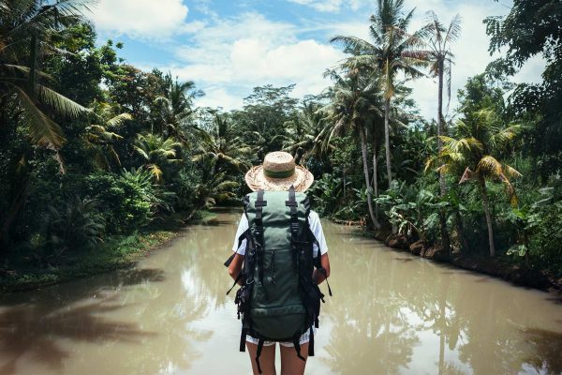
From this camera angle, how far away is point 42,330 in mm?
6695

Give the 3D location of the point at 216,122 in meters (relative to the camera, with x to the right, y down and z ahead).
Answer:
(-4.05, -4.11, 28.34)

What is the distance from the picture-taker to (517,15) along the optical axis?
27.0 feet

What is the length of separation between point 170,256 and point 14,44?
7.48 meters

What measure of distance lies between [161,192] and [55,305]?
36.0ft

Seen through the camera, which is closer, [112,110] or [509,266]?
[509,266]

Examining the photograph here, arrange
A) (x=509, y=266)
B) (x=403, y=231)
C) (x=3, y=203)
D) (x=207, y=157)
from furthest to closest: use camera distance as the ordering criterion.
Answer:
(x=207, y=157) > (x=403, y=231) > (x=509, y=266) > (x=3, y=203)

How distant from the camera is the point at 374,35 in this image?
17312 mm

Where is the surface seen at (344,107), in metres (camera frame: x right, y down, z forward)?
(2.70, -3.43, 19.19)

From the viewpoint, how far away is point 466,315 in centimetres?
855

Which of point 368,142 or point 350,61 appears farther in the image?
point 368,142

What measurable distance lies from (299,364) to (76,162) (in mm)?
11250

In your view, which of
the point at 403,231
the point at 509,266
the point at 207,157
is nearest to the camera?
the point at 509,266

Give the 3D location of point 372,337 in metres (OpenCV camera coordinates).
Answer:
(1.47, 2.41, 7.24)

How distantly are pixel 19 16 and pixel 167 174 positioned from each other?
40.1ft

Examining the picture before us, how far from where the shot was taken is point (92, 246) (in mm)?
11711

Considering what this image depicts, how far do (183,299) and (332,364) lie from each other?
403cm

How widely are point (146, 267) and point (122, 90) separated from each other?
1076 cm

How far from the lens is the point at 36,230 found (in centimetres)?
1021

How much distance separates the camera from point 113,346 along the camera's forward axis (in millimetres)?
6207

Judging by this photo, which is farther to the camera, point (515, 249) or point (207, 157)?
point (207, 157)

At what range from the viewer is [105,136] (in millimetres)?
14898

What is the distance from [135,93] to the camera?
20250 millimetres
